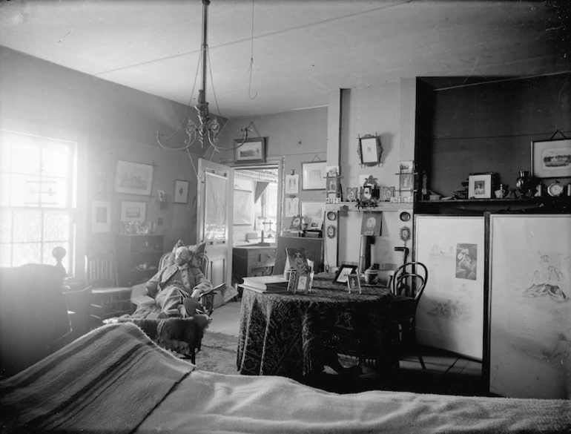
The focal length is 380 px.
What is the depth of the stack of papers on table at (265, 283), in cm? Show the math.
Edge pixels: (242, 284), (288, 282)
Physical span ≈ 39.4 cm
Span in pixels = √((288 − 242)² + (284 − 282)²) = 46 px
Distance from the camera = focal length × physical span ÷ span in pixels = 380 × 39.4 ÷ 46 = 325.5 cm
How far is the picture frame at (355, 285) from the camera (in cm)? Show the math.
Edge pixels: (351, 273), (351, 293)
Physical span ≈ 17.8 cm
Span in pixels = 293 − 273 = 20 px
Distance from the camera = focal length × physical span ÷ span in pixels = 380 × 17.8 ÷ 20 = 338.2 cm
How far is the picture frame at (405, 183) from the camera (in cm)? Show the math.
Edge pixels: (406, 172), (406, 191)
Physical span ≈ 23.8 cm
Span in pixels = 191 − 172 = 19 px
Distance from the camera = focal length × physical span ÷ span in pixels = 380 × 23.8 ÷ 19 = 476.0 cm
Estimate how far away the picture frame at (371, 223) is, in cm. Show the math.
Edge pixels: (372, 210), (372, 236)
Physical span ≈ 34.6 cm
Span in pixels = 236 − 210 = 26 px
Distance from the camera = focal length × physical span ÷ span in pixels = 380 × 34.6 ÷ 26 = 505.7 cm
